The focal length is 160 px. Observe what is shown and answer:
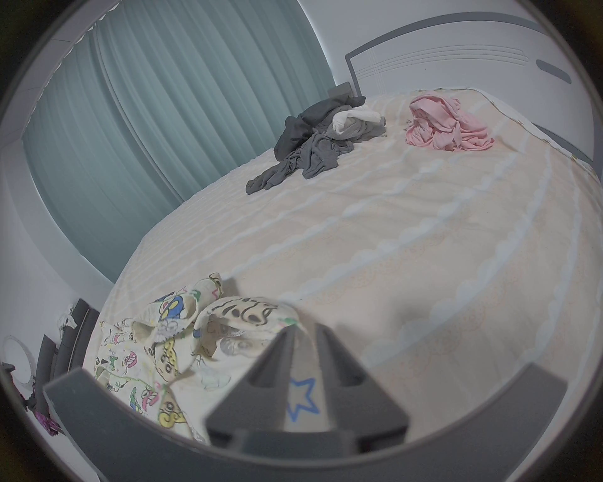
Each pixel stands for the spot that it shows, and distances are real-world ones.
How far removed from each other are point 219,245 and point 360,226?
0.250 m

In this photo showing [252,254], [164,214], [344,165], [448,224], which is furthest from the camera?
[164,214]

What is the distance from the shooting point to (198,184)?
47.87 inches

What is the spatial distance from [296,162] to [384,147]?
0.224 metres

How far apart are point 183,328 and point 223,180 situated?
35.76 inches

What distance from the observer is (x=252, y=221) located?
0.987 feet

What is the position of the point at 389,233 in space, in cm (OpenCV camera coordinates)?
(9.3, -0.8, 15.7)

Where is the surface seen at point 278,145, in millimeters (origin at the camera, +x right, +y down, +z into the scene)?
(-84, -342, 529)

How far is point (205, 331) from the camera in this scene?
11.2cm

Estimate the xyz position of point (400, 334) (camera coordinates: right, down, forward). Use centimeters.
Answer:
(7.0, 6.5, 9.3)

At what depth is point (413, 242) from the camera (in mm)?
139

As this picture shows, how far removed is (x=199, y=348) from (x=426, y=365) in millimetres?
172

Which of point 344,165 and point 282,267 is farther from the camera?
point 344,165

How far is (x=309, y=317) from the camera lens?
0.131m

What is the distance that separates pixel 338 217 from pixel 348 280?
9.4cm

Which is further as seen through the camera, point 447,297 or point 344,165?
point 344,165

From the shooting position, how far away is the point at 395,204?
7.20 inches

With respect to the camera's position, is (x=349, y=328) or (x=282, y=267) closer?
(x=349, y=328)

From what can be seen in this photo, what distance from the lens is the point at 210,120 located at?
976mm

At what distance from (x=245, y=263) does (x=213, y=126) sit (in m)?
1.362

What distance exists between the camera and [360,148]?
0.374m

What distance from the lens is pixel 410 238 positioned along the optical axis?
14.2 centimetres

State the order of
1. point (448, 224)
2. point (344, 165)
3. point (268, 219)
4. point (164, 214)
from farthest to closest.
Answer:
point (164, 214) → point (344, 165) → point (268, 219) → point (448, 224)
